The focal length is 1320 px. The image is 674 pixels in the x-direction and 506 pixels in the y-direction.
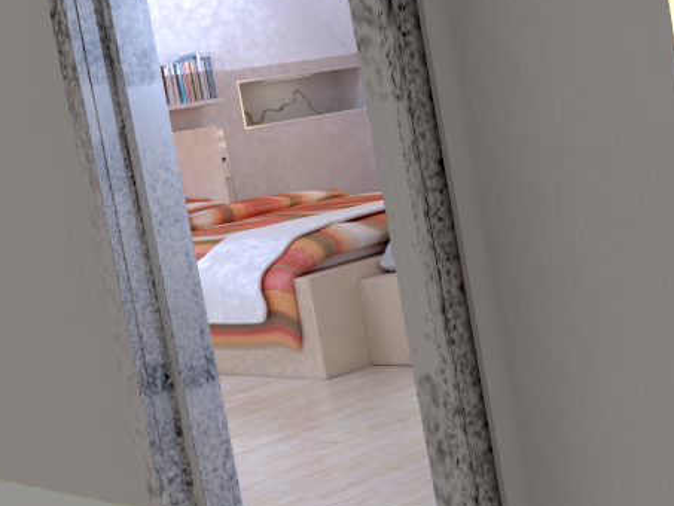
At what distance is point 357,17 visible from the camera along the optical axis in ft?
6.90

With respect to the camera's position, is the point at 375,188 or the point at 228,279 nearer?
the point at 228,279

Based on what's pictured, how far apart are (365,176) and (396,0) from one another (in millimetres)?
6522

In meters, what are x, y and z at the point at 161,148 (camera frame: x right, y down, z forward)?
(-0.38, -0.23, 2.88)

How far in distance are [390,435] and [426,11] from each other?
1.66 meters

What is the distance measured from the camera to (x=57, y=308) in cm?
345

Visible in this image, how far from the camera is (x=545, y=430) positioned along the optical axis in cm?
221

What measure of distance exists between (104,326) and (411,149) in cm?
142

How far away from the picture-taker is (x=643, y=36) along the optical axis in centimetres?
191

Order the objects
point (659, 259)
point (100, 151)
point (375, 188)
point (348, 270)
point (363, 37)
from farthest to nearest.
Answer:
point (375, 188)
point (348, 270)
point (100, 151)
point (363, 37)
point (659, 259)

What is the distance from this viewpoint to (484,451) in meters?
2.25

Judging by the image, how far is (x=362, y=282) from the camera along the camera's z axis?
462 cm

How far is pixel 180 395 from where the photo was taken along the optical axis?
9.52 feet

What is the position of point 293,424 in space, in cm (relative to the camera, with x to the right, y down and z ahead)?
(-13, 51, 391)

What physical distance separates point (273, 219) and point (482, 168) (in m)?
3.51

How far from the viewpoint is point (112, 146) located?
9.31ft

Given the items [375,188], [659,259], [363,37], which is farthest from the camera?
[375,188]

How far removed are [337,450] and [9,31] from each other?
138 cm

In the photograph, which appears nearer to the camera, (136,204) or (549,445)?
(549,445)

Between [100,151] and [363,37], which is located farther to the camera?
[100,151]

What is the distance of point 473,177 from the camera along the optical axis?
2.22 m

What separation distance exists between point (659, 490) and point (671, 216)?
437 millimetres

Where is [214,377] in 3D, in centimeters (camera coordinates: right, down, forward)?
(-27, 28, 296)
